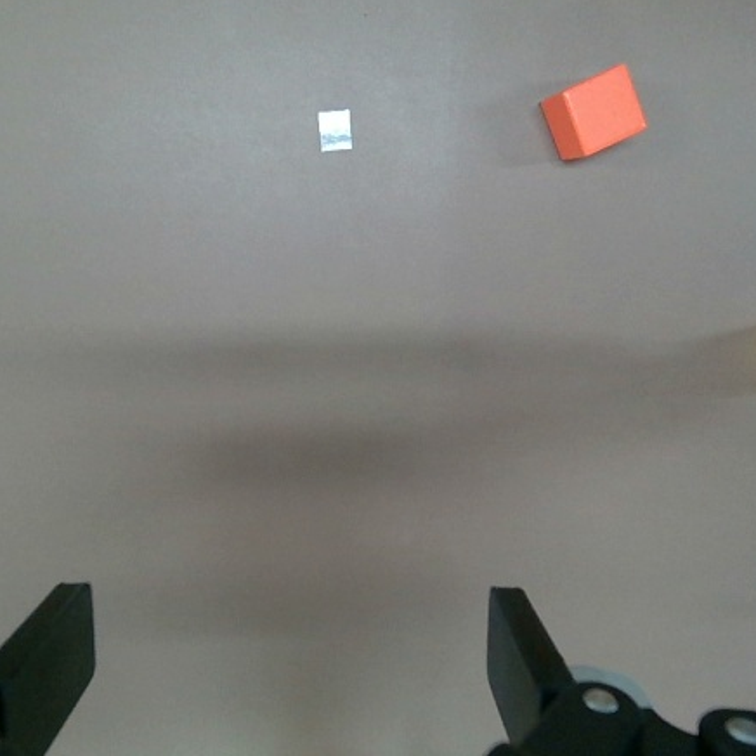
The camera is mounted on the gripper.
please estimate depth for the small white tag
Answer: 51.6 cm
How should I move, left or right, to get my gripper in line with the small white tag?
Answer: Right
